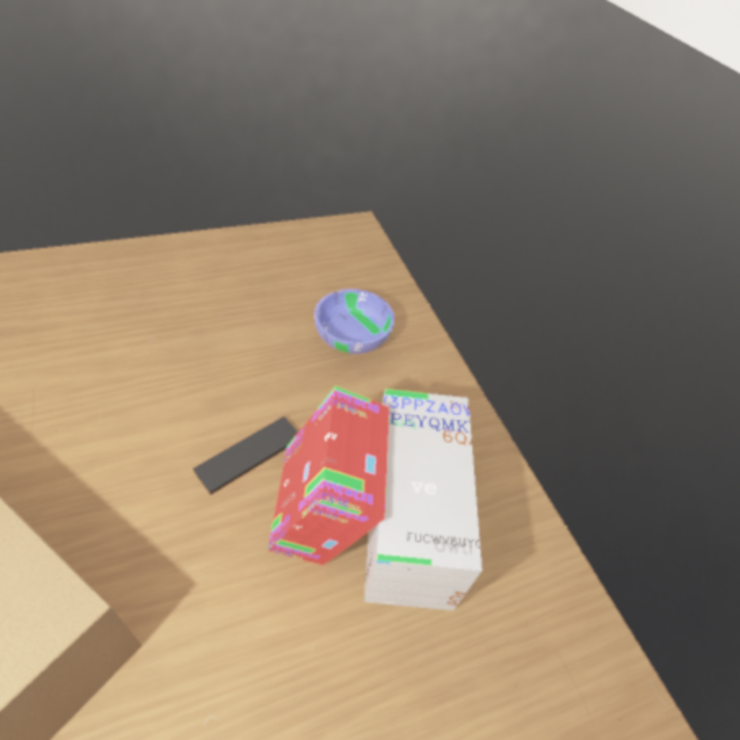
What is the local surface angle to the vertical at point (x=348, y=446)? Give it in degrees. about 67°
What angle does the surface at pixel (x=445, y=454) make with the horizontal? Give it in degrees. about 0°
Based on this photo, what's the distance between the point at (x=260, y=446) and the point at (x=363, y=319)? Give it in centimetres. about 19 cm
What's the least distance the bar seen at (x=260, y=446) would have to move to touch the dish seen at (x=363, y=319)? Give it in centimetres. about 9 cm
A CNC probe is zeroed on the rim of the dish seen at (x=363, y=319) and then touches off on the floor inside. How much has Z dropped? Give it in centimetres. about 2 cm
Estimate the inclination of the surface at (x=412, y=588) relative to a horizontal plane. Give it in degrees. about 90°
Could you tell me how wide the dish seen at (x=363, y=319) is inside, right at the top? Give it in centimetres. about 7 cm
